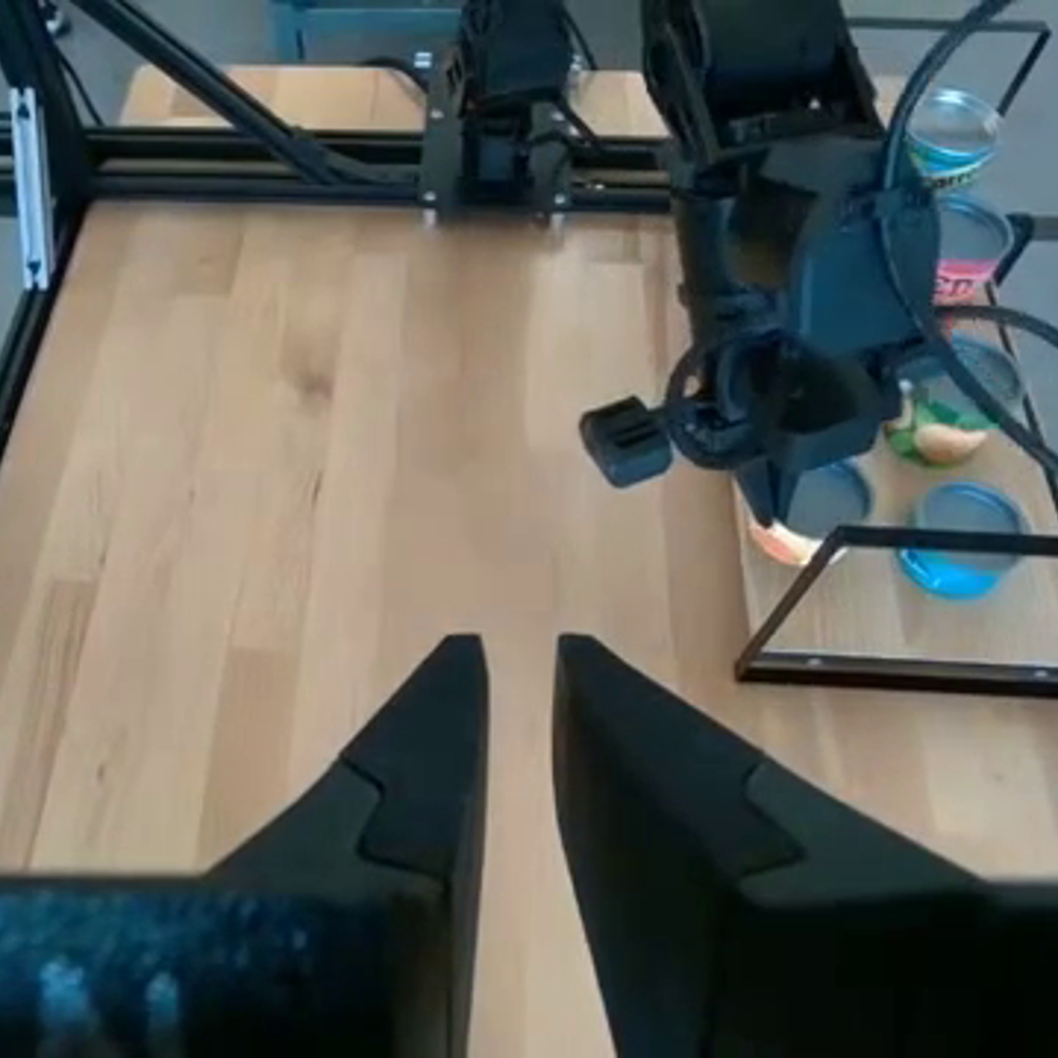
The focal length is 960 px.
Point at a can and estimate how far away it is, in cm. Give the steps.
Location: (833, 501)
Edge pixels: (764, 549), (863, 475)
Apparent span = √((863 − 764)² + (549 − 475)²) = 124 px
Real span ≈ 7.7 cm
Distance = focal length × real span ÷ apparent span = 960 × 7.7 ÷ 124 = 59.6 cm
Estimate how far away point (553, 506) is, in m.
0.661
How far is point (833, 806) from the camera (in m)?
0.065
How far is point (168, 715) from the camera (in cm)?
59.0
